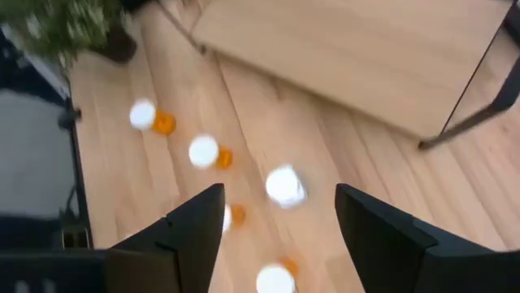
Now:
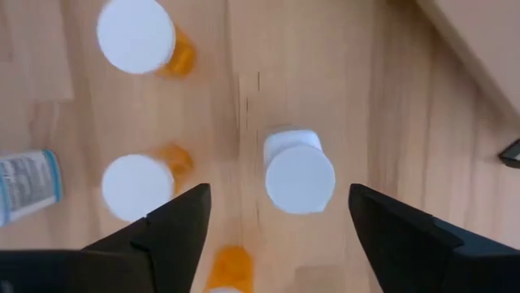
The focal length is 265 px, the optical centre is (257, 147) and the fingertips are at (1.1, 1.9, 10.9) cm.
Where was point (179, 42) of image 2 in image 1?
[222, 150]
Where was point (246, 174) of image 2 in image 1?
[275, 210]
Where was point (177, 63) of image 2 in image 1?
[223, 159]
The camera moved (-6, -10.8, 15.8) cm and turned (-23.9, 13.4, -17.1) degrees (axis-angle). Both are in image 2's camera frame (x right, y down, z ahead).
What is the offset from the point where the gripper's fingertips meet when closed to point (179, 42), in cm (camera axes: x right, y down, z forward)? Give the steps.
Same point in image 1: (222, 150)
Lens distortion: small
Without the rotation = (222, 150) rotated by (23.9, -13.4, 17.1) degrees = (168, 7)
Disparity in y = 7 - 42 = -35 px
Pixels from centre = 7 - 147 = -140 px
Depth = (focal length * move down - pixels from centre * move ahead) / disparity = (265 * (-10.8) - (-140) * 15.8) / (-35) = (-2862 - (-2212)) / (-35) = -650 / (-35) = 18.6 cm
Right of the camera = (x - centre x) * depth / focal length = (179 - 257) * 18.6 / 265 = -5.5 cm
Down from the camera = (y - centre y) * depth / focal length = (42 - 147) * 18.6 / 265 = -7.4 cm
From the fingertips = (right, down, depth) - fingertips = (-5.5, -7.4, 18.6) - (1.1, 1.9, 10.9) = (-6.6, -9.3, 7.7) cm
Would closing now pinch that exact spot? no
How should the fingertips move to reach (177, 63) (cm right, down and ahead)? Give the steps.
Same point in image 1: (223, 159)
Lens distortion: small
Without the rotation = (223, 159) rotated by (23.9, -13.4, 17.1) degrees = (167, 19)
Disparity in y = 19 - 63 = -44 px
Pixels from centre = 19 - 147 = -128 px
Depth = (focal length * move down - pixels from centre * move ahead) / disparity = (265 * (-10.8) - (-128) * 15.8) / (-44) = (-2862 - (-2022.4)) / (-44) = -839.6 / (-44) = 19.1 cm
Right of the camera = (x - centre x) * depth / focal length = (177 - 257) * 19.1 / 265 = -5.8 cm
Down from the camera = (y - centre y) * depth / focal length = (63 - 147) * 19.1 / 265 = -6.1 cm
From the fingertips = (right, down, depth) - fingertips = (-5.8, -6.1, 19.1) - (1.1, 1.9, 10.9) = (-6.9, -8.0, 8.2) cm
Would closing now pinch that exact spot? no
